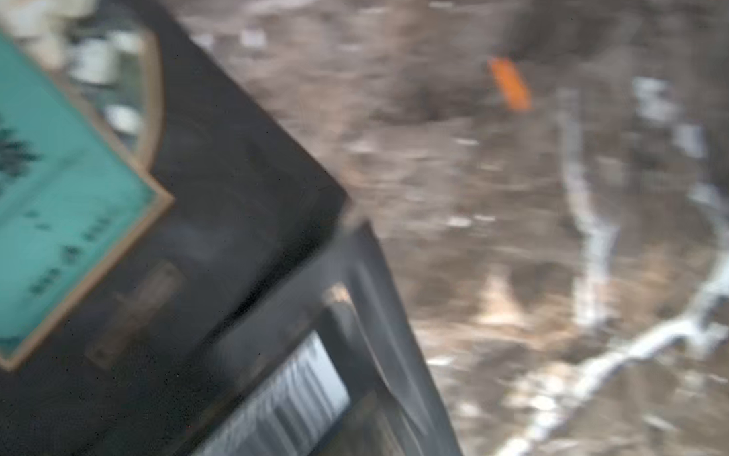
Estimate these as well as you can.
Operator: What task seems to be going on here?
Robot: It looks like litter is being picked up from the ground, though the photo alone doesn't make that certain.
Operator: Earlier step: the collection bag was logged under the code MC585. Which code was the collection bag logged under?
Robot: The collection bag was logged under the code MC585.
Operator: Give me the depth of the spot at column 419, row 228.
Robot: Around 12.7 cm.
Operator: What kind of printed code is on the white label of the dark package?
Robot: Barcode
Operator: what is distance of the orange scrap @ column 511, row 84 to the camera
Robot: I'd estimate 13.9 cm.
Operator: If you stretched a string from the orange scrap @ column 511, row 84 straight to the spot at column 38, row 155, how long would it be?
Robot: The distance is about 12.0 cm.
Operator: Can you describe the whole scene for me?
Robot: A dark package with a teal panel and a white label fills the left side of a blurry view. Behind it is brownish ground with pale, branch-like sticks and a small bright orange piece of something.
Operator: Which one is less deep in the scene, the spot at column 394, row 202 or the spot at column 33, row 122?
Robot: the spot at column 33, row 122
